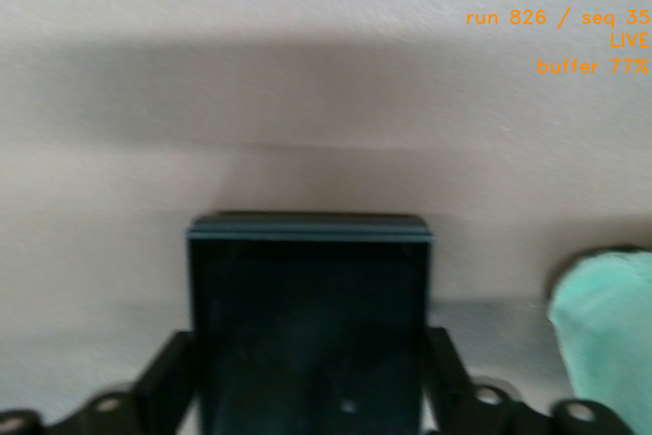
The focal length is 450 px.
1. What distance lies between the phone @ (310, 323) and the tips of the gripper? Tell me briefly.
About 3.2 centimetres from the phone @ (310, 323).
